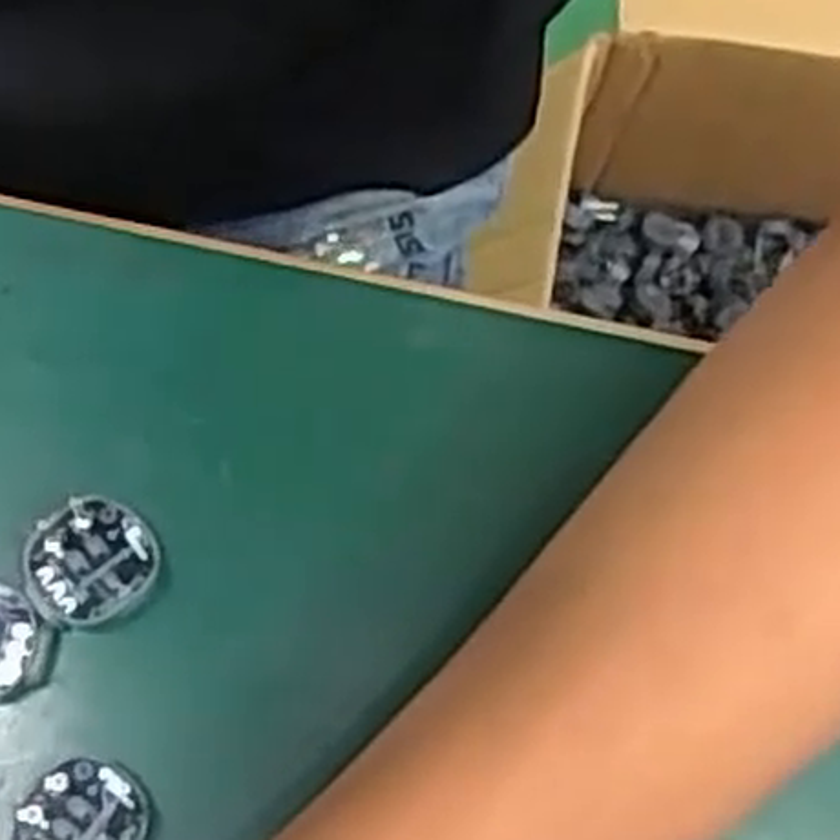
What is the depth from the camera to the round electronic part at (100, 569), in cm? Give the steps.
Edges: (20, 561), (162, 561)
Real span across the line of sight ~ 3.0 cm
Span in the image = 162 - 20 = 142 px
Focal length ~ 1460 px
Depth = focal length * real span / span in the image = 1460 * 3.0 / 142 = 30.8 cm
